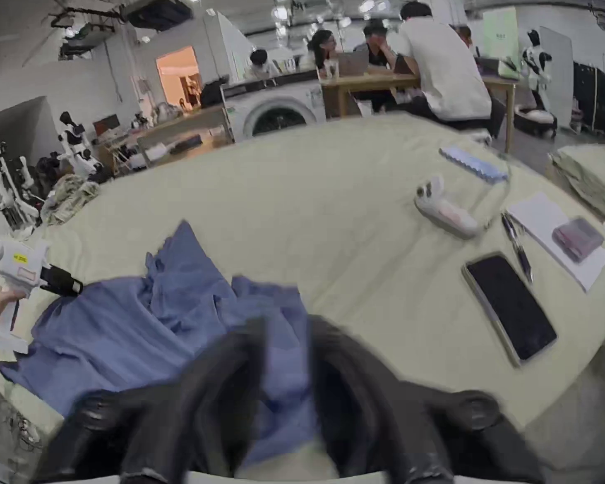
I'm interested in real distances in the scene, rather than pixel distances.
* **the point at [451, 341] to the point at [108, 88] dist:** 705.9 cm.
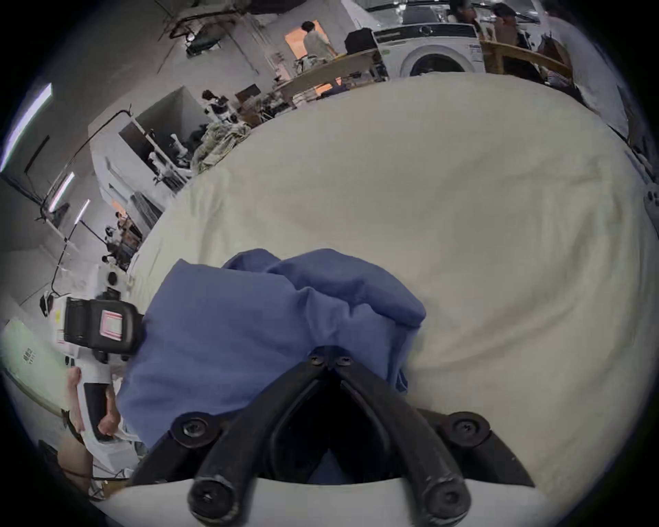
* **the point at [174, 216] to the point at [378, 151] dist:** 66.3 cm.
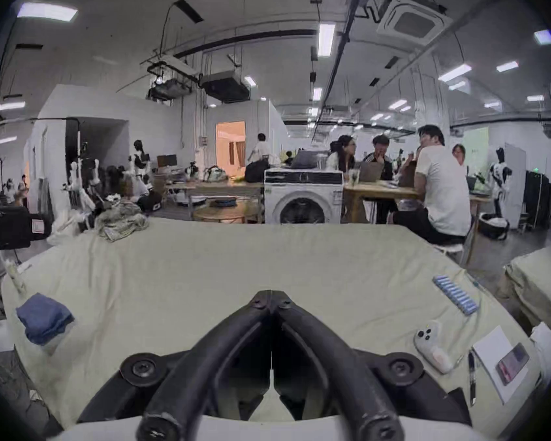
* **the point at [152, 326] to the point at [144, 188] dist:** 390.0 cm.
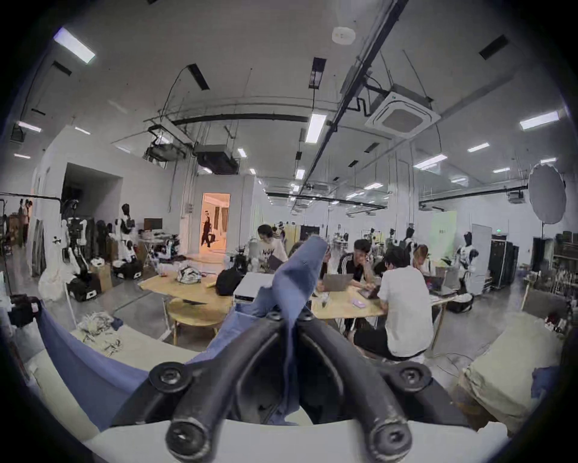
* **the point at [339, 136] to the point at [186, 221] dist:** 684.9 cm.
